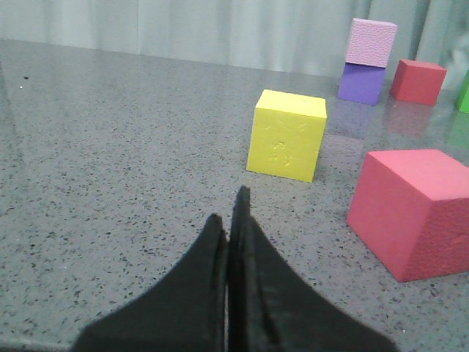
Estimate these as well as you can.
width (the yellow cube)	5.9 cm
